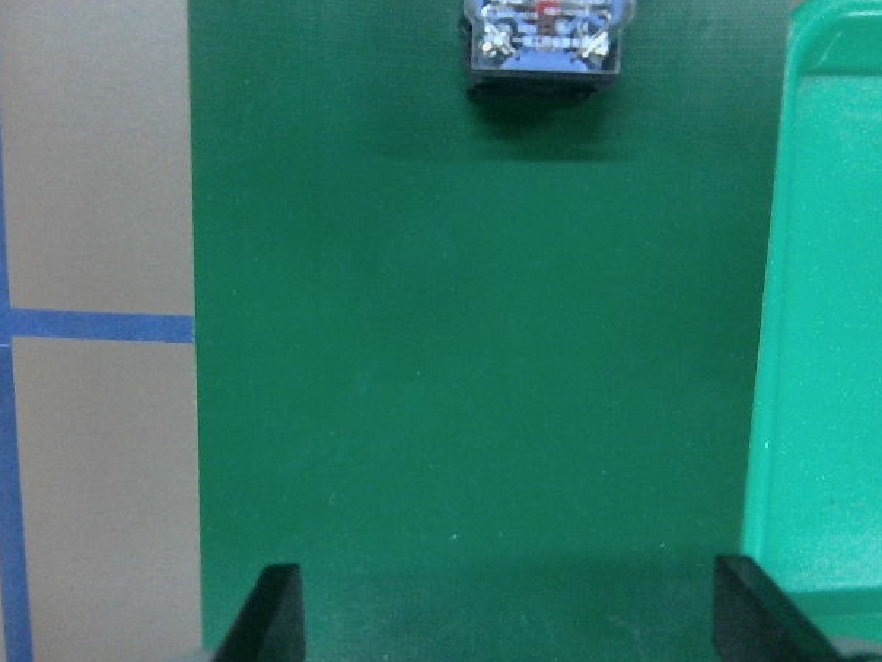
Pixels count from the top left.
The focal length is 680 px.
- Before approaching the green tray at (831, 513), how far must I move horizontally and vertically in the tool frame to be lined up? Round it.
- right 5 in, down 1 in
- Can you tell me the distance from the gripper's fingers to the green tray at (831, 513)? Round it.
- around 7 in
